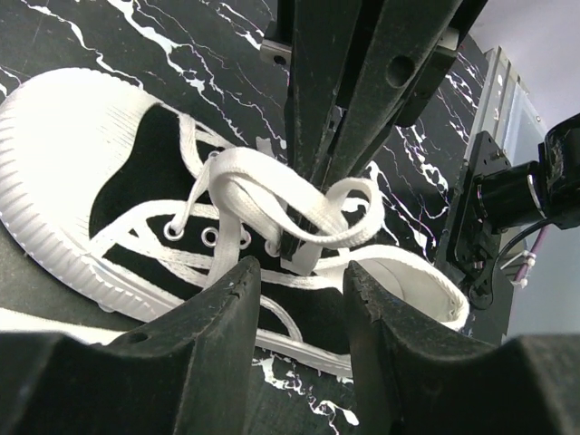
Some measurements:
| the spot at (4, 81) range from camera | 19 centimeters |
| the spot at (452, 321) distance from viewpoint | 20 centimeters |
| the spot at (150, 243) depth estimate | 17 centimeters |
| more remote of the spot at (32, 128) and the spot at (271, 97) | The spot at (271, 97) |
